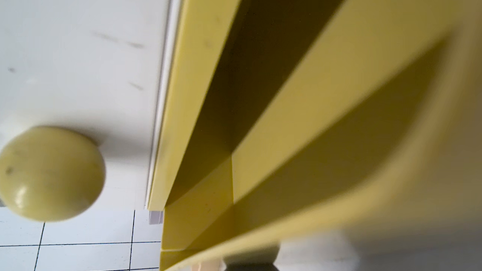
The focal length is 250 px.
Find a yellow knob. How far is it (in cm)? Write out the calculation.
Position in the image: (49, 163)
Endpoints: (49, 126), (49, 221)
Span in pixels = 221 − 126 = 95 px
True span ≈ 2.6 cm
Distance = focal length × true span / span in pixels = 250 × 2.6 / 95 = 6.8 cm
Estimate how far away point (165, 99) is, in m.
0.072
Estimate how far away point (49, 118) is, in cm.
7.5
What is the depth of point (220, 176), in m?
0.210
